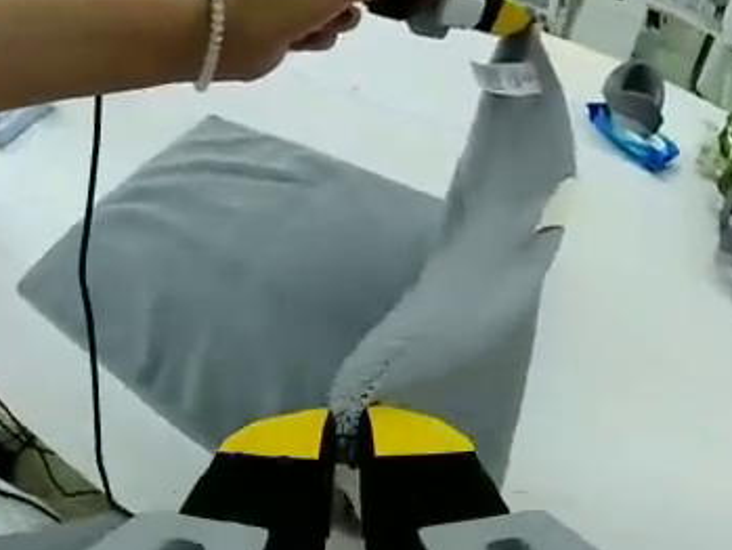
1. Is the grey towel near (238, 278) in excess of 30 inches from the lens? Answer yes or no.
no
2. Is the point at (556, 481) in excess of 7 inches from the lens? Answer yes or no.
yes
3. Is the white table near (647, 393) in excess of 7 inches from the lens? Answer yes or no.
yes
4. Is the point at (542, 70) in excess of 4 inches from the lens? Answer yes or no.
yes
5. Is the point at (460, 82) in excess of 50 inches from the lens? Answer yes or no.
no
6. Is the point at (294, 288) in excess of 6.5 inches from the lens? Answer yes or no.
yes
